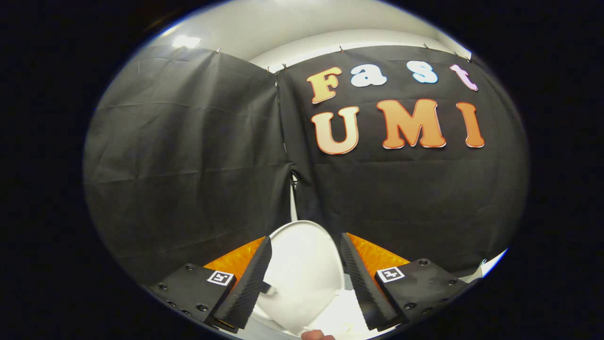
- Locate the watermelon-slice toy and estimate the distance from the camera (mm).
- This photo doesn't show any watermelon-slice toy.
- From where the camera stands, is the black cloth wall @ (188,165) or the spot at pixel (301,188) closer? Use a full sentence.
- Looking at the black cloth wall @ (188,165) and the spot at pixel (301,188), the camera sits closer to the black cloth wall @ (188,165).
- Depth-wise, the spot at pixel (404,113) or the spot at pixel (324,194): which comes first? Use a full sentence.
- Measured from the camera, the closer of the spot at pixel (404,113) and the spot at pixel (324,194) is the spot at pixel (404,113).
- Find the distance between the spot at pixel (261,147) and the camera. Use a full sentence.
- The spot at pixel (261,147) appears at a camera distance of 1032 millimeters.
